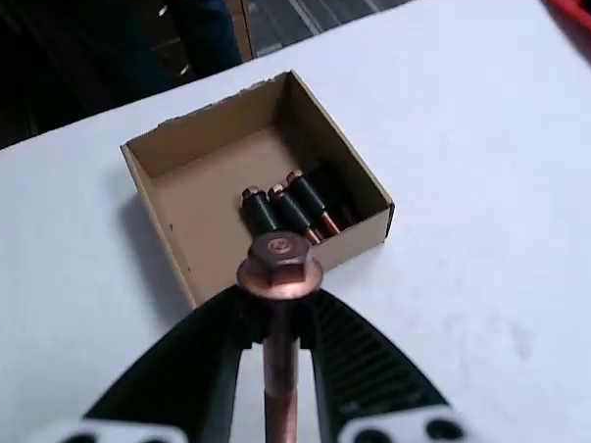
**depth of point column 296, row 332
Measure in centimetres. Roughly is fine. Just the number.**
12

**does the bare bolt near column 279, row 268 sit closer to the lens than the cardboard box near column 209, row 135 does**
yes

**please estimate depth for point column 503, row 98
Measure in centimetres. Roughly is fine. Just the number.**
41

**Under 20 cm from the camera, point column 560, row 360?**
no

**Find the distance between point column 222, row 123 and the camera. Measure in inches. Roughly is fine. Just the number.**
15

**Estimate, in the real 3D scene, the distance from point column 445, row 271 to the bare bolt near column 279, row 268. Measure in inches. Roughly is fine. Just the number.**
10

